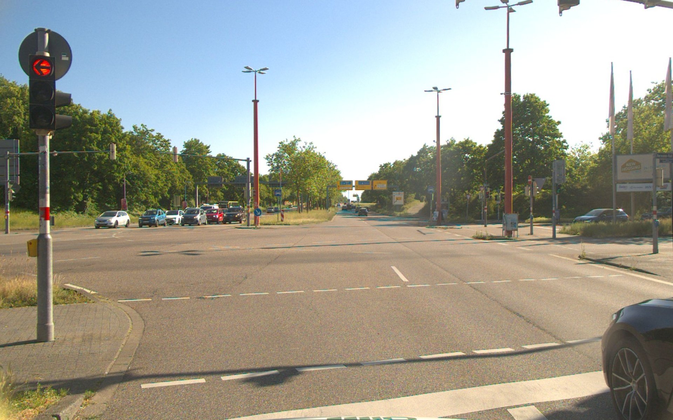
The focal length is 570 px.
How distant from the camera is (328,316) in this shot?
838 cm

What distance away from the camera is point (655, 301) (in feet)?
13.6

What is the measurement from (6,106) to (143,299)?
7788 cm

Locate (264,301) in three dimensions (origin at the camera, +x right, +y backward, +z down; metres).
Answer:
(-1.34, -9.69, 1.55)

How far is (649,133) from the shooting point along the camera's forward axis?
57.5m

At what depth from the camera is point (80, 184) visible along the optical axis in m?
67.6

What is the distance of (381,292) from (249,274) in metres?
3.81

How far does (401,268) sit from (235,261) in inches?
191

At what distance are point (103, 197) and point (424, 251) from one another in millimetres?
67620

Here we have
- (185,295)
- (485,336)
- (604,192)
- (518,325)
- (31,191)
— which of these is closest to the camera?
(485,336)

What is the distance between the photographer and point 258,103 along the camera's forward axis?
4811 cm

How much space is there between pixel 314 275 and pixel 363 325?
18.3 ft

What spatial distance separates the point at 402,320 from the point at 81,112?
213ft

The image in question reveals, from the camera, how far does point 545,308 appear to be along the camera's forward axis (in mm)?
9121

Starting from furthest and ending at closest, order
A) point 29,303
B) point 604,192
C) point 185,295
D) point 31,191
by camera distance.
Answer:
point 604,192 > point 31,191 > point 185,295 > point 29,303

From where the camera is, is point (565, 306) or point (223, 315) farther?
point (565, 306)

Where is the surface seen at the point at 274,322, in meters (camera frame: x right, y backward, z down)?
(-0.92, -7.76, 1.52)

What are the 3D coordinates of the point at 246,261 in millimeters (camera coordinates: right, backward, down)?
(-2754, -16304, 1521)

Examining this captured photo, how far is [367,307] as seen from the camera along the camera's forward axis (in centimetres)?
909

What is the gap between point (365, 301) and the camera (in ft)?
31.7

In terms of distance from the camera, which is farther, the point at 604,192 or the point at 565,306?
the point at 604,192

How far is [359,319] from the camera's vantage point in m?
8.18

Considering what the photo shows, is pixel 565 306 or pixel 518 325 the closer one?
pixel 518 325
